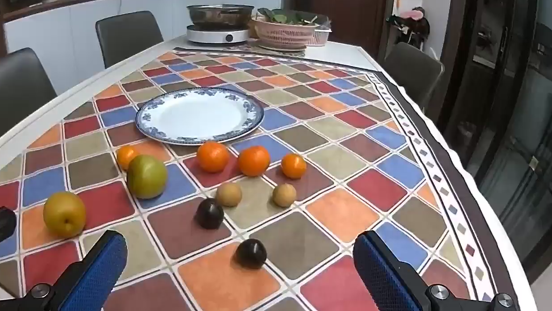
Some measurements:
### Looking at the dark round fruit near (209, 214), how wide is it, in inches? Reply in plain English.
The dark round fruit near (209, 214) is roughly 1.1 in across.

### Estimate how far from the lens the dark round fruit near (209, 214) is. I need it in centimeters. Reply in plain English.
The dark round fruit near (209, 214) lies at roughly 26.0 cm from the camera.

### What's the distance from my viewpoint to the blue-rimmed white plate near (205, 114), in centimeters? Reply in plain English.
The distance from the camera to the blue-rimmed white plate near (205, 114) is 47.7 cm.

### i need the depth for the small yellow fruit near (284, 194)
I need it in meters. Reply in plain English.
The distance from the camera to the small yellow fruit near (284, 194) is 0.287 m.

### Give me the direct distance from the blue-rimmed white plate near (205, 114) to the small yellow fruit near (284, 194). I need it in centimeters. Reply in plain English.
The distance separating the blue-rimmed white plate near (205, 114) and the small yellow fruit near (284, 194) is roughly 24.4 cm.

